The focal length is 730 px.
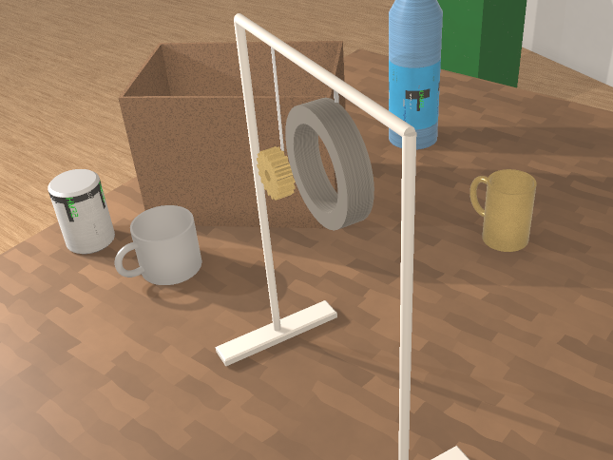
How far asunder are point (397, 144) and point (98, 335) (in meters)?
0.626

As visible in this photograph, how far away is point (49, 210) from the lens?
2.788 m

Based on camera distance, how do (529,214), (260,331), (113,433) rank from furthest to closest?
(529,214), (260,331), (113,433)

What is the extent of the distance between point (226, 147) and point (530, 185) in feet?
1.433

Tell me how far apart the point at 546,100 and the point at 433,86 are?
12.15 inches

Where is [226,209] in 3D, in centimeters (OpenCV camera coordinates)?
(-12.3, -3.1, 112.7)

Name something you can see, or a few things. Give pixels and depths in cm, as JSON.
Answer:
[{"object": "gear", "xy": [276, 173], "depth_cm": 70.3}, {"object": "mug", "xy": [165, 254], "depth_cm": 100.8}, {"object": "can", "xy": [82, 211], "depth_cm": 106.5}]

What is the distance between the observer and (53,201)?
106.3 cm

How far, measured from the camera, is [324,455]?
788 millimetres

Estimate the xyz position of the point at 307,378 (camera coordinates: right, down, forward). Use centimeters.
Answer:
(0.1, 17.9, 87.9)

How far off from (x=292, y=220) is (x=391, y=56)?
337 millimetres

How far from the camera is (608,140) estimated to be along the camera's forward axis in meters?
1.281

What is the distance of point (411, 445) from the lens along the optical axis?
791 millimetres

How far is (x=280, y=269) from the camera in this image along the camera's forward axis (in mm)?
1051

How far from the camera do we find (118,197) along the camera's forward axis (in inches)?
48.69

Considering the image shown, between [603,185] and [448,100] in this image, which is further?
[448,100]

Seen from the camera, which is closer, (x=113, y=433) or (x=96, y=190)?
(x=113, y=433)

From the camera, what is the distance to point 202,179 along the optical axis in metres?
1.099
